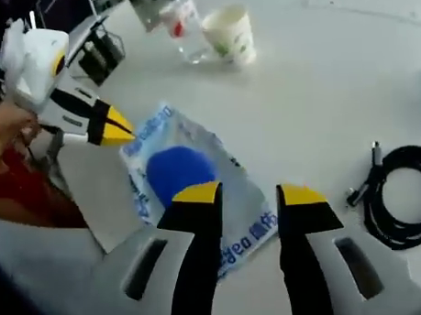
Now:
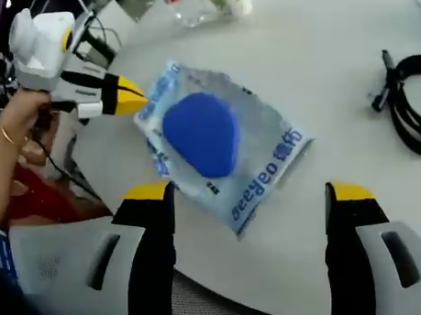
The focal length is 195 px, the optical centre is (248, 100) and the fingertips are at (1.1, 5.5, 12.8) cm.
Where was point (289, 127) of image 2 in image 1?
[269, 210]
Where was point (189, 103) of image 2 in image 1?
[176, 155]
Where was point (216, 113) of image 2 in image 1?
[201, 173]
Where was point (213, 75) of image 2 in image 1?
[204, 132]
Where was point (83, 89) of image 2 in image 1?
[70, 116]
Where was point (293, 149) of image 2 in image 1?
[269, 231]
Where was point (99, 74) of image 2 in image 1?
[90, 100]
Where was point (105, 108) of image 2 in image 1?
[90, 138]
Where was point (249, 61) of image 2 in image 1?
[240, 123]
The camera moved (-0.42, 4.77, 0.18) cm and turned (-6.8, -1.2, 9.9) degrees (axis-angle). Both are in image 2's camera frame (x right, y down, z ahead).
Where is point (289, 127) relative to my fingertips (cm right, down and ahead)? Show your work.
In image 1: (269, 210)
Lens distortion: too large to triangulate
Estimated depth ~ 15.2 cm
Right of the camera = (x - centre x) * depth / focal length = (289 - 248) * 15.2 / 195 = 3.2 cm
Down from the camera = (y - centre y) * depth / focal length = (127 - 100) * 15.2 / 195 = 2.1 cm
Offset = (right, down, depth) - fingertips = (3.2, 2.1, 15.2) - (1.1, 5.5, 12.8) = (2.1, -3.4, 2.4) cm
Between the fingers? no
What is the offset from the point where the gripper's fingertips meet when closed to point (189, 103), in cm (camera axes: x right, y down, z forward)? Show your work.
In image 1: (176, 155)
Lens distortion: too large to triangulate
Estimated depth ~ 21.3 cm
Right of the camera ~ -6.7 cm
Down from the camera ~ 0.4 cm
Offset = (right, down, depth) - fingertips = (-6.7, 0.4, 21.3) - (1.1, 5.5, 12.8) = (-7.8, -5.1, 8.5) cm
Between the fingers? no
